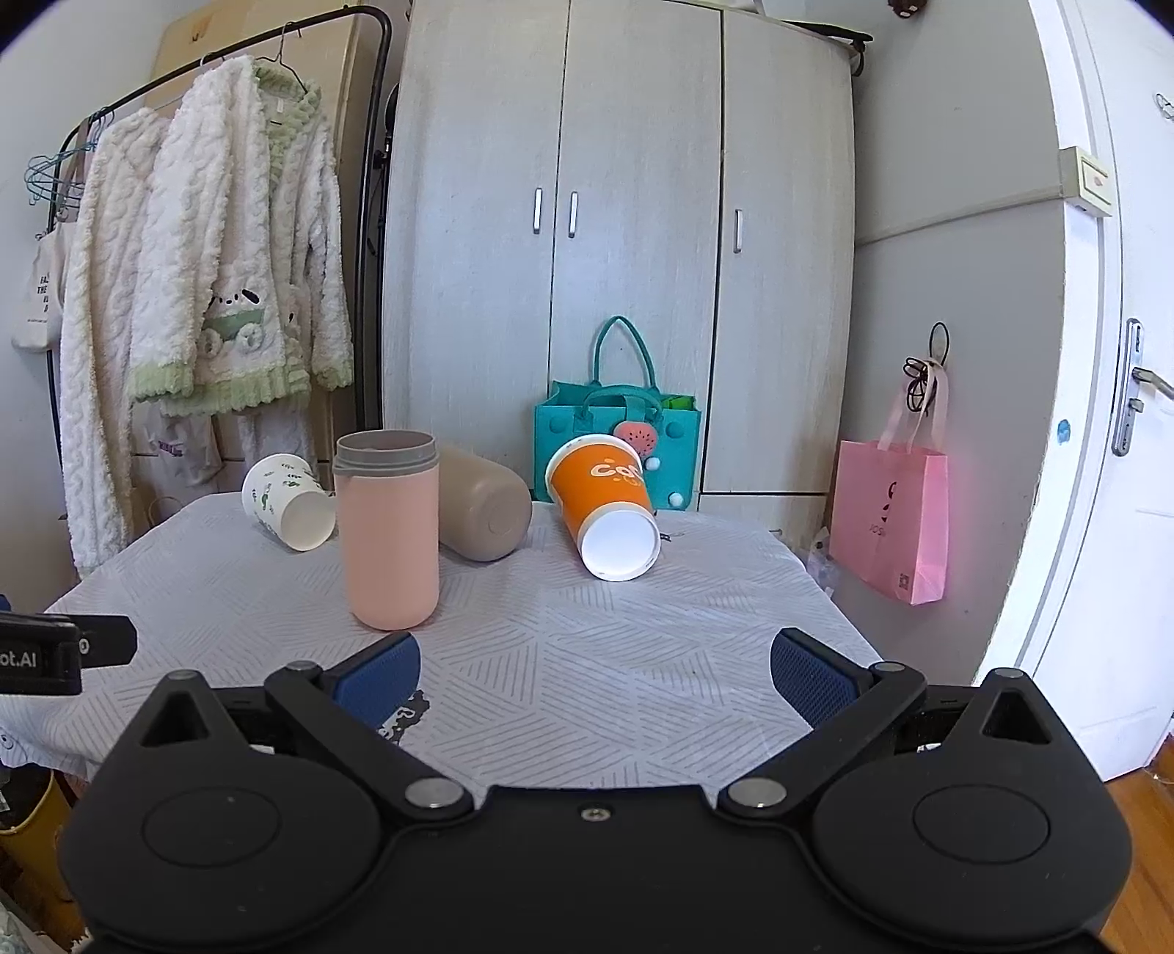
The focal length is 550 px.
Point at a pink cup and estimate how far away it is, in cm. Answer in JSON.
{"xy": [385, 472], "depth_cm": 27.5}
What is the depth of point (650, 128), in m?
0.949
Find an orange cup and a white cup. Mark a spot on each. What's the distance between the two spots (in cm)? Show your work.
Orange cup: at (596, 488), depth ~ 41.8 cm
White cup: at (283, 494), depth ~ 38.8 cm
Gap across the image ~ 25.1 cm
Depth gap = 41.8 - 38.8 = 3.0 cm
Straight-line distance = sqrt(gap across the image**2 + depth gap**2) = sqrt(25.1**2 + 3.0**2) = 25.3 cm
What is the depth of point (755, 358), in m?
1.148
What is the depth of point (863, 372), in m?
1.135
